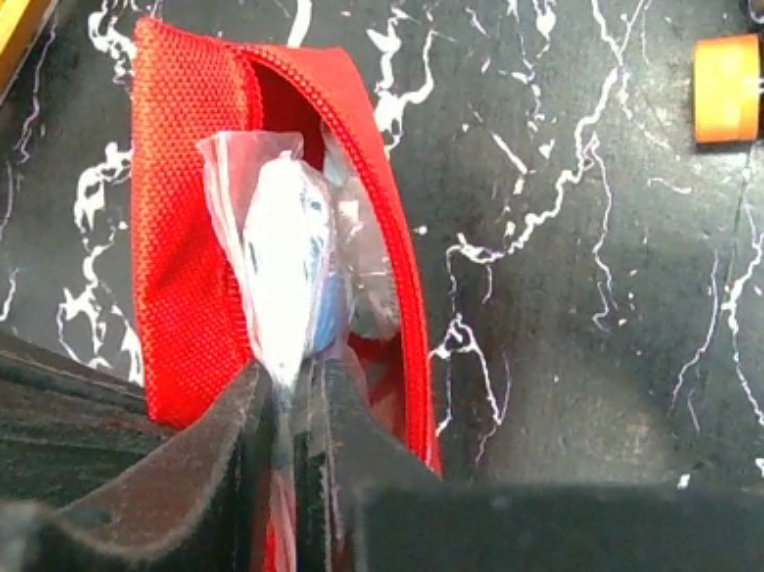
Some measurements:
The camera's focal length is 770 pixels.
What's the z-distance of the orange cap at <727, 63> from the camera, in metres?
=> about 0.204 m
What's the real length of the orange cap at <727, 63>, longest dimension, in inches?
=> about 1.1 in
